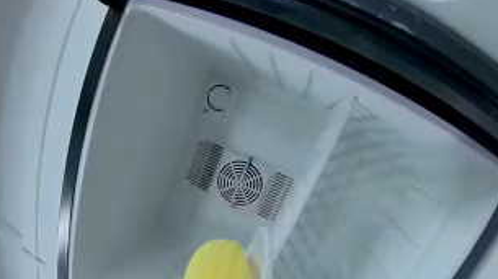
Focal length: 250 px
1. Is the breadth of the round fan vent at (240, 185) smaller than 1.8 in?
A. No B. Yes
A
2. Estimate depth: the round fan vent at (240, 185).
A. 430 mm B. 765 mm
A
